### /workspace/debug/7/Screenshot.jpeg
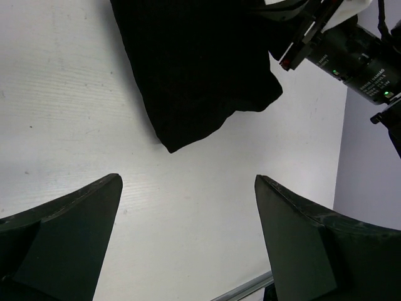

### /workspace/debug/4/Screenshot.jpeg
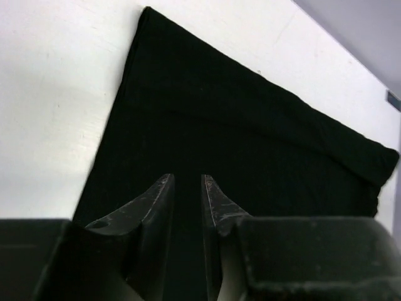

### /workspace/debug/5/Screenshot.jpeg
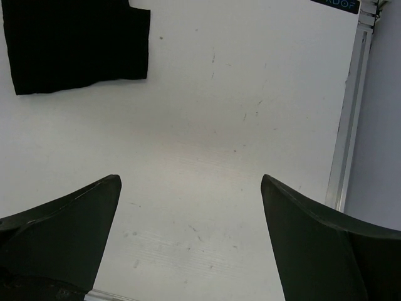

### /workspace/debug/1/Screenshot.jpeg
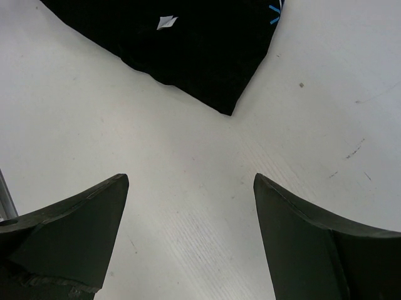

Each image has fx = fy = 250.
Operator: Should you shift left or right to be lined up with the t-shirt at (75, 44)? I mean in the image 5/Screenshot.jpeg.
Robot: Left
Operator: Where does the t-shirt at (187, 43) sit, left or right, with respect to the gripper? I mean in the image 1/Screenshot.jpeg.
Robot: Left
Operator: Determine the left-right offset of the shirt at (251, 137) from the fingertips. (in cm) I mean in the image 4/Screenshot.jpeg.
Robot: Right by 9.2 cm
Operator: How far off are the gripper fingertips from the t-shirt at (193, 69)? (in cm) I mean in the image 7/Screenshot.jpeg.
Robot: 23.8 cm
